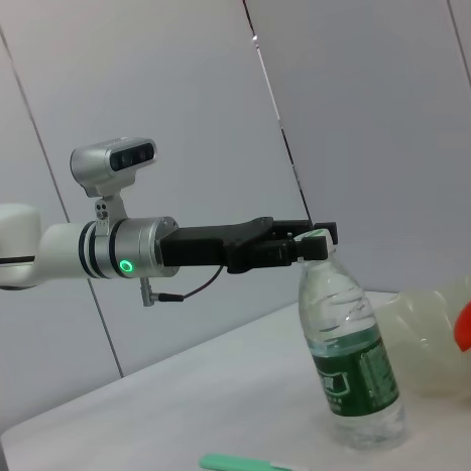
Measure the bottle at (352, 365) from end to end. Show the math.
True size ≈ 18.8 cm
Opposite edges: (308, 232), (380, 447)
Size in pixels = sqrt((380 - 308)^2 + (447 - 232)^2) = 227 px
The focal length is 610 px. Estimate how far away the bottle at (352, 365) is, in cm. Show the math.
Distance = focal length * true size / size in pixels = 610 * 18.8 / 227 = 50.5 cm
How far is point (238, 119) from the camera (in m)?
1.03
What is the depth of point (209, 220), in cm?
101.4
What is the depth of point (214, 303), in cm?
102.1
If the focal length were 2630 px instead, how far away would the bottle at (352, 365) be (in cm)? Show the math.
Distance = focal length * true size / size in pixels = 2630 * 18.8 / 227 = 217.8 cm
